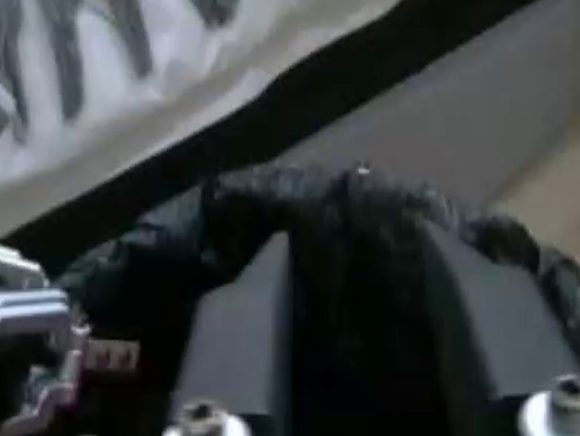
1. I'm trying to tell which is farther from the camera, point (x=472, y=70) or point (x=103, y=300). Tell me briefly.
Point (x=472, y=70) is further.
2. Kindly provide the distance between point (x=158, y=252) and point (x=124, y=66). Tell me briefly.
The distance is about 13.2 inches.
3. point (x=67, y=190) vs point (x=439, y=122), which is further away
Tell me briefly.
Point (x=439, y=122), it's more distant.
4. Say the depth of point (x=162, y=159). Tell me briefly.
Somewhere near 26.1 inches.
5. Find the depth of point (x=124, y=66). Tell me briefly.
Somewhere near 23.1 inches.
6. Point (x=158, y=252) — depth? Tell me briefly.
Somewhere near 11.2 inches.
